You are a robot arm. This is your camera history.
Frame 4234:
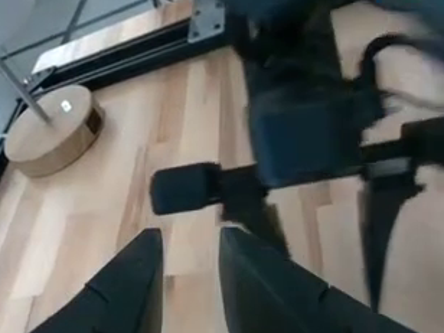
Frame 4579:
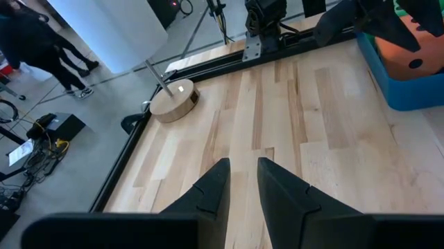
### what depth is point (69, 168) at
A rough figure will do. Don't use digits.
two hundred fifty-two centimetres

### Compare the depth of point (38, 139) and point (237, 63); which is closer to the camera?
point (237, 63)

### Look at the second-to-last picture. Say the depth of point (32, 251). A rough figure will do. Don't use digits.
forty-eight centimetres

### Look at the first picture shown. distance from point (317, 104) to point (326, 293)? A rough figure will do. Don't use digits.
fourteen centimetres

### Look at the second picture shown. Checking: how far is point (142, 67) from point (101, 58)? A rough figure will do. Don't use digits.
three hundred fifty-five centimetres

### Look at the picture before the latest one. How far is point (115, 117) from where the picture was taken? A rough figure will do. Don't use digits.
sixty centimetres

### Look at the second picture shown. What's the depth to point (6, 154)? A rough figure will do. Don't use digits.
three hundred twenty-five centimetres

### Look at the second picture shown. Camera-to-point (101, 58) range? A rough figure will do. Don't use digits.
forty-seven centimetres

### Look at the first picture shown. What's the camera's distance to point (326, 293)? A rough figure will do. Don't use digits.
eight centimetres

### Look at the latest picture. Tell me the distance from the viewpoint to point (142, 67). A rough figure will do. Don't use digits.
three hundred seventy-four centimetres

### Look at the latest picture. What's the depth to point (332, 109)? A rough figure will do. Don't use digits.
forty centimetres

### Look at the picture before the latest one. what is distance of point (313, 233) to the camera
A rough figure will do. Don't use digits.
thirty-eight centimetres

